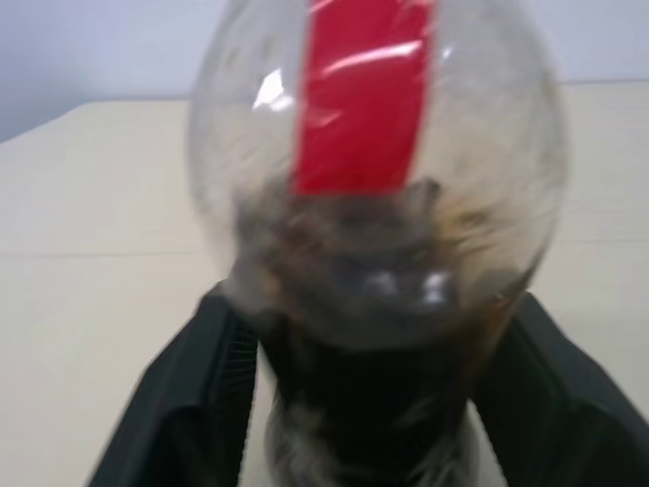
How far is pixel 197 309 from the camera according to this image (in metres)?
0.07

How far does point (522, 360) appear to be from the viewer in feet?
0.22

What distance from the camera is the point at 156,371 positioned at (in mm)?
63

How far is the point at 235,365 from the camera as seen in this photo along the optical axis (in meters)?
0.07

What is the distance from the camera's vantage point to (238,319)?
7.1cm
